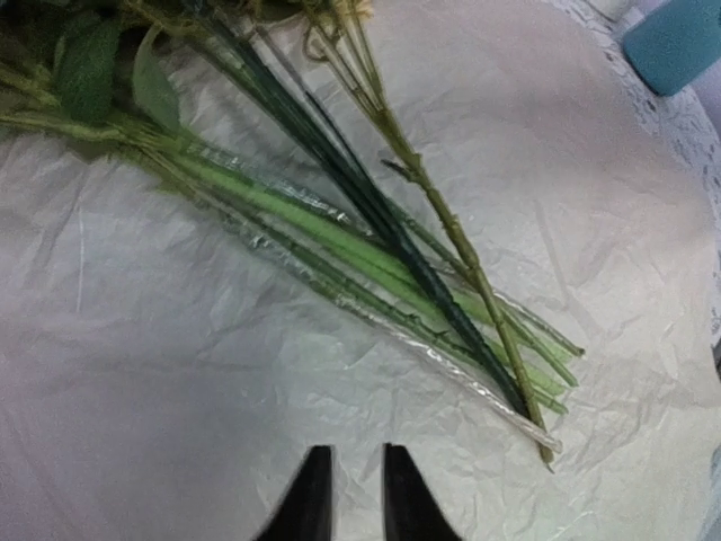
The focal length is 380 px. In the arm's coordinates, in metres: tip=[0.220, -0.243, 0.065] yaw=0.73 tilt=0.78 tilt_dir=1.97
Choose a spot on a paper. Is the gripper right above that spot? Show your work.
Paper: pixel (174, 374)
Going straight down, the gripper lands at: (319, 432)
Gap right in the image ≈ -0.058 m
Gap up in the image ≈ 0.019 m
Image right, in the arm's axes = (cos(yaw), sin(yaw)) = (cos(0.73), sin(0.73)) = (0.745, 0.667)
Image up, in the arm's axes = (-sin(yaw), cos(yaw)) = (-0.667, 0.745)
Move = gap right × image right + gap up × image up = -0.058 × (0.745, 0.667) + 0.019 × (-0.667, 0.745) = (-0.056, -0.025) m
Target = tip + move = (0.220, -0.243) + (-0.056, -0.025) = (0.164, -0.268) m
Length of the move = √((-0.056)² + (-0.025)²) = 0.061 m
Lined up (within 0.02 m)? 0.061 ≥ 0.02, so no
